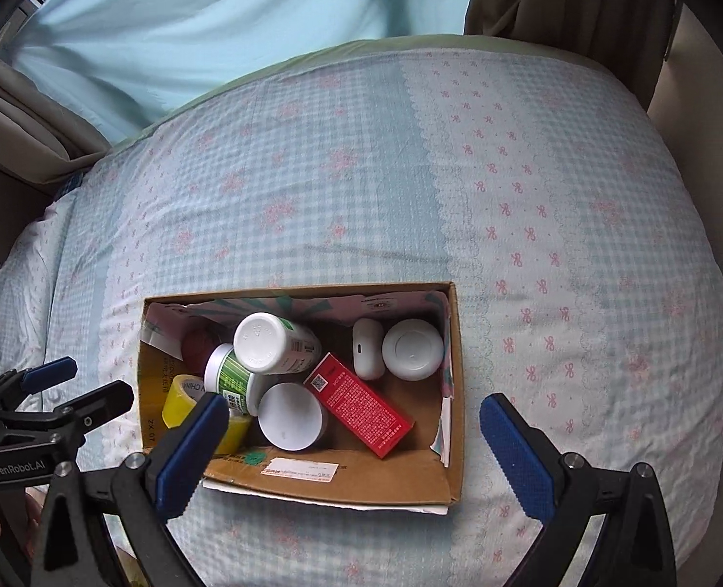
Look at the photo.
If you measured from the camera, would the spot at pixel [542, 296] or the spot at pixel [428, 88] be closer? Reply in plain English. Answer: Comparing the spot at pixel [542, 296] and the spot at pixel [428, 88], the smaller distance from the camera belongs to the spot at pixel [542, 296].
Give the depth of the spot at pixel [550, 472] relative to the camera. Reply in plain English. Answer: Relative to the camera, the spot at pixel [550, 472] sits at a depth of 0.061 metres.
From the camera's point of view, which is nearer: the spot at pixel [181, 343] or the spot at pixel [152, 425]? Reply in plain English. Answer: Comparing how far the spot at pixel [181, 343] and the spot at pixel [152, 425] are from the camera, the nearer is the spot at pixel [152, 425].
